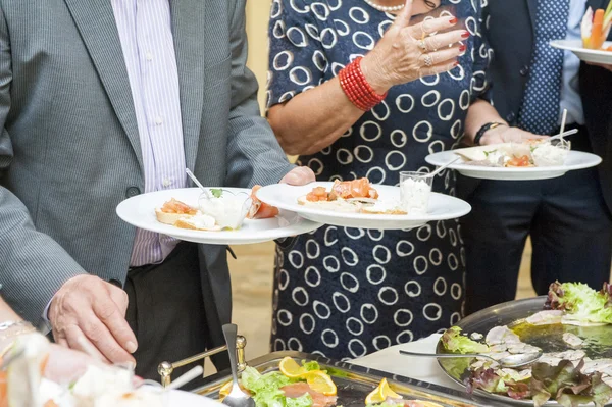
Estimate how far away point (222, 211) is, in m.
2.150
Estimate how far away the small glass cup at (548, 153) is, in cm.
259.9
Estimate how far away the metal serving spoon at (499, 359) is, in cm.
215.1
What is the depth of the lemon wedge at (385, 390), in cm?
204.4
